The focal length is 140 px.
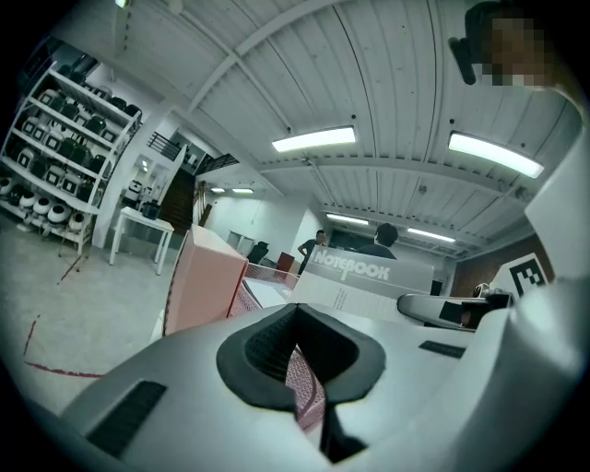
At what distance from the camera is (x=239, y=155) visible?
2.667 metres

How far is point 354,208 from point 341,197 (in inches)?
22.38

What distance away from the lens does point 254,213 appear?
14.508ft

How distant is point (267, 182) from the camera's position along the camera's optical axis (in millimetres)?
3577

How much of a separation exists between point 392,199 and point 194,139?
8123mm

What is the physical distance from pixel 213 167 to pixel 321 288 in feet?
21.001

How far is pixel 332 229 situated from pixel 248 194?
10.978 feet

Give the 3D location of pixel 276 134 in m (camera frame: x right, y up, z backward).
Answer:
(-0.335, 1.741, -2.071)

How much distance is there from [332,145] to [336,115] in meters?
0.537

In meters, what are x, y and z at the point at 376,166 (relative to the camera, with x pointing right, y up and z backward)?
(1.182, 1.011, -1.748)

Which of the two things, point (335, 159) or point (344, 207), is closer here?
point (335, 159)

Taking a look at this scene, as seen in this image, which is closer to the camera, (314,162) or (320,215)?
(314,162)

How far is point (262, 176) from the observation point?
10.946 feet

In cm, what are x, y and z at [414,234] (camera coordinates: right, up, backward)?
(362.6, 2.3, -350.5)

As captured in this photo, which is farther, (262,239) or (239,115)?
(262,239)

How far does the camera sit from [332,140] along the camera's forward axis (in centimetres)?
141.3

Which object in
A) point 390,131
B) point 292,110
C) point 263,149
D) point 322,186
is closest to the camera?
point 390,131

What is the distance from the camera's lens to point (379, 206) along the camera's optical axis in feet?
10.144

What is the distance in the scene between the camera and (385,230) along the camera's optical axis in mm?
1137

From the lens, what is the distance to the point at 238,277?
5.67 inches

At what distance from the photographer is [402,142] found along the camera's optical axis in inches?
52.67

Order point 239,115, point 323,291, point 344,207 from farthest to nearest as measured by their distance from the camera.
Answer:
point 344,207 → point 239,115 → point 323,291

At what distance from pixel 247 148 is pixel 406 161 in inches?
118.65
